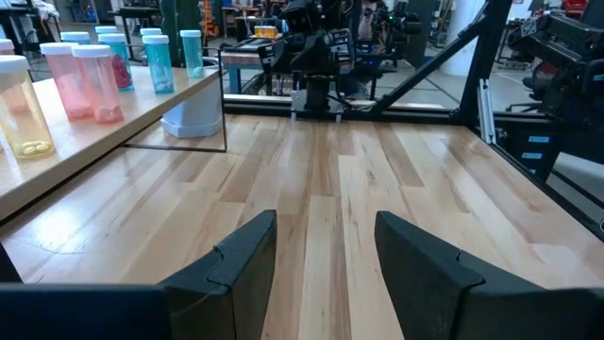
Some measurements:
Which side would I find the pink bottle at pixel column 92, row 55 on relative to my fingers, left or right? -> left
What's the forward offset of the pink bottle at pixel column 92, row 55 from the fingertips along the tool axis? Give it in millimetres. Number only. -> 156
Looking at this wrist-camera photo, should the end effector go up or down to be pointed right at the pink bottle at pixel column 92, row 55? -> up
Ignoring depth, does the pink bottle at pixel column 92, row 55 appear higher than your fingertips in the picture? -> yes
